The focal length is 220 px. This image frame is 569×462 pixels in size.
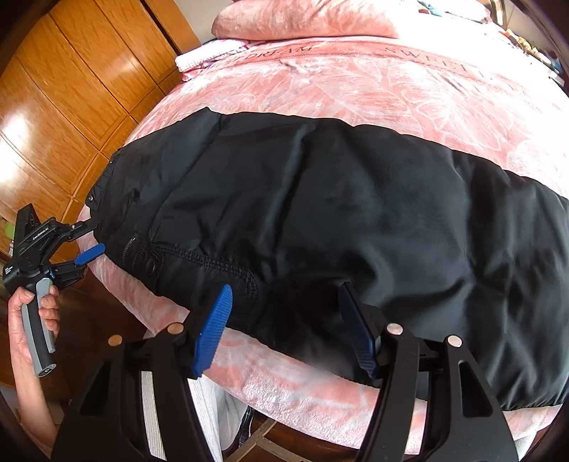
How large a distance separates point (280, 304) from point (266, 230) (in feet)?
0.170

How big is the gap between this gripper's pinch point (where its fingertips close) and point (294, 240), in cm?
3.5

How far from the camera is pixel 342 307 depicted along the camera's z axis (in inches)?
4.32

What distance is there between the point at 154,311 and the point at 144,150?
234 mm

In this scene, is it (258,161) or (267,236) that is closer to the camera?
(267,236)

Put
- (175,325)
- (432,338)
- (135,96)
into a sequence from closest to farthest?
(175,325)
(432,338)
(135,96)

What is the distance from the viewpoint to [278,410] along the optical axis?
0.121 metres

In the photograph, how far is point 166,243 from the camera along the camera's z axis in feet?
0.596

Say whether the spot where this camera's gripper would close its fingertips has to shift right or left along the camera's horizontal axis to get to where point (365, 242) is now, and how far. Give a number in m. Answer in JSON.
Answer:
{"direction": "right", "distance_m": 0.048}

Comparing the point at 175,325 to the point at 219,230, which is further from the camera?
the point at 219,230

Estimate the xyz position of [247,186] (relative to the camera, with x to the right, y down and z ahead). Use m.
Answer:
(-0.032, -0.039, 0.174)

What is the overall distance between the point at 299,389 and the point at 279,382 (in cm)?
1.5

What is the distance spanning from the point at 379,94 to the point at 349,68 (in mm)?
111

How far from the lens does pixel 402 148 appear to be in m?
0.143

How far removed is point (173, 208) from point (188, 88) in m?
0.527

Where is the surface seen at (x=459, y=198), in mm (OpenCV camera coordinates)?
(131, -26, 124)

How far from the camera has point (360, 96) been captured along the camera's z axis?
238 millimetres

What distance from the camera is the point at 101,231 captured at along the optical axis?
10.48 inches

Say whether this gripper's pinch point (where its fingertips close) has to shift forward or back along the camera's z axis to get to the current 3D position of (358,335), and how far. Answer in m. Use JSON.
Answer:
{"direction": "back", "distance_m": 0.046}

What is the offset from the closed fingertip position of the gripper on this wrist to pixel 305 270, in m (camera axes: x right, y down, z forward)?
(0.011, -0.013, 0.009)

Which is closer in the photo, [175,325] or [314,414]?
[175,325]

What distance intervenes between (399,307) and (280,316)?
0.247 feet

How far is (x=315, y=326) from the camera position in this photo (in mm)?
121

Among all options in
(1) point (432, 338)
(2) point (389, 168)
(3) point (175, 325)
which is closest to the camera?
(3) point (175, 325)

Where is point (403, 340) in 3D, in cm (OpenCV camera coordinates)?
(4.4, 4.0, 6.6)

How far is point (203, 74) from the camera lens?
0.517 metres

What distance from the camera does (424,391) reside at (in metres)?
0.083
